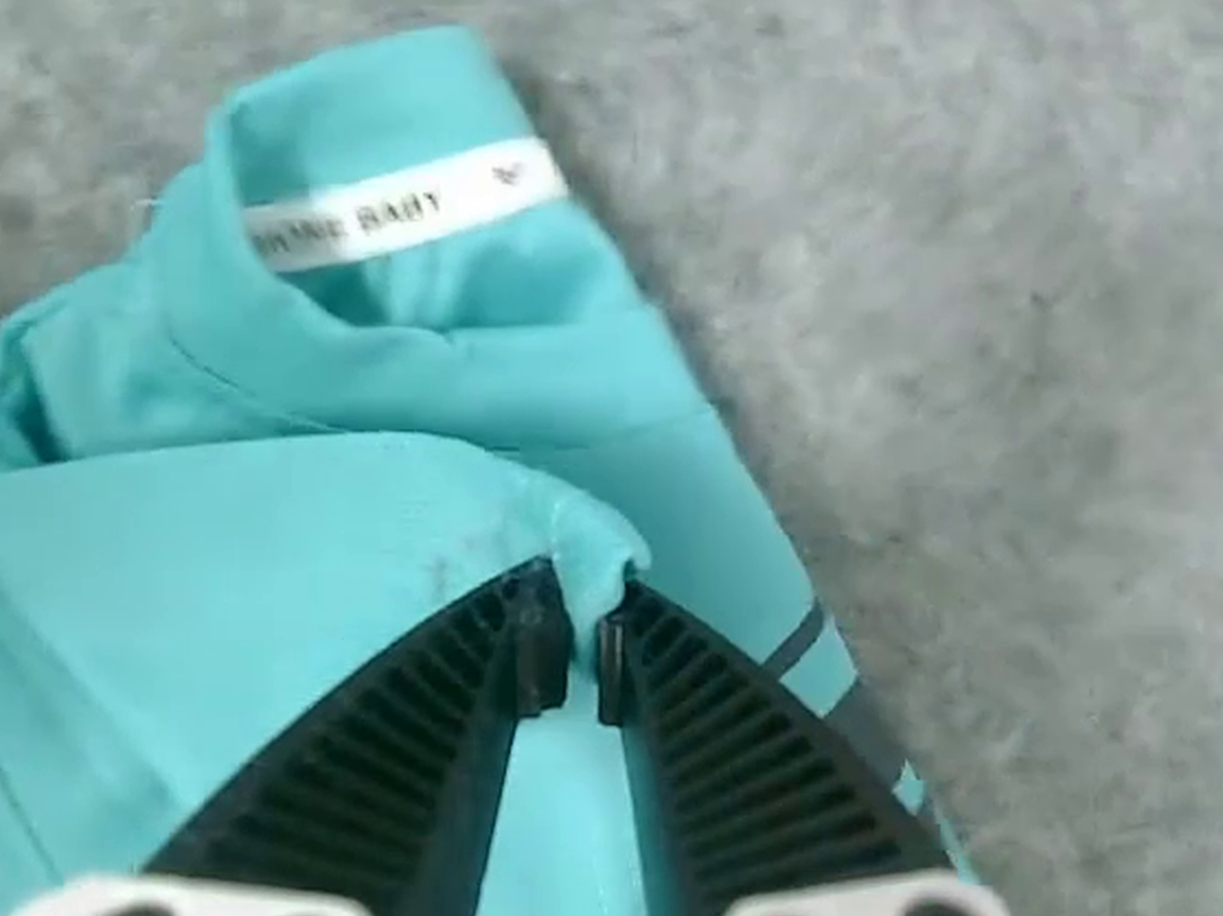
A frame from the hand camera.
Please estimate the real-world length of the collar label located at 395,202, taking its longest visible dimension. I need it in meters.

I'd guess 0.052m.

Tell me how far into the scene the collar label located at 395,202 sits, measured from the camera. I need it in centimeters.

The camera is 15.6cm from the collar label located at 395,202.

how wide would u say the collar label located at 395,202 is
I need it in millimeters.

My estimate is 12mm.

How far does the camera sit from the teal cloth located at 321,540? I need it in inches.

That's 6.1in.

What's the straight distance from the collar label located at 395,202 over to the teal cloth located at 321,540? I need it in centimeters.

roughly 5.4cm

